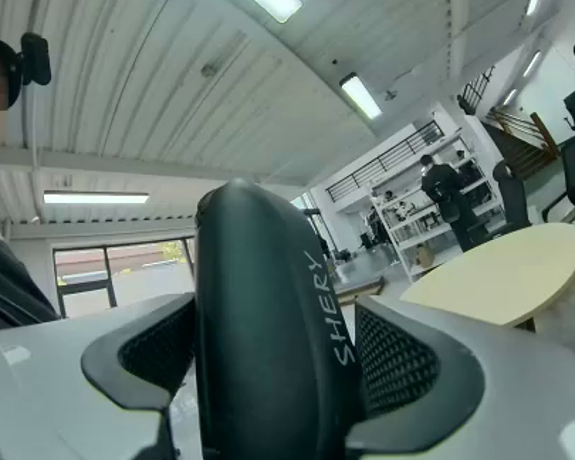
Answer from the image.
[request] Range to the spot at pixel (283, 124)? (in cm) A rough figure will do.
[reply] 267 centimetres, roughly.
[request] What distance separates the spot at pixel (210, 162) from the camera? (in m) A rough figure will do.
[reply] Estimated at 2.88 metres.
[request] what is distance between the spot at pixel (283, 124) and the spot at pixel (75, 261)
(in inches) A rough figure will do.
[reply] My estimate is 164 inches.
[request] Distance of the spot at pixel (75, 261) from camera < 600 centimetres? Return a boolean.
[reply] true
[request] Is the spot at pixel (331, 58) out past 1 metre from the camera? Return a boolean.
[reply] true
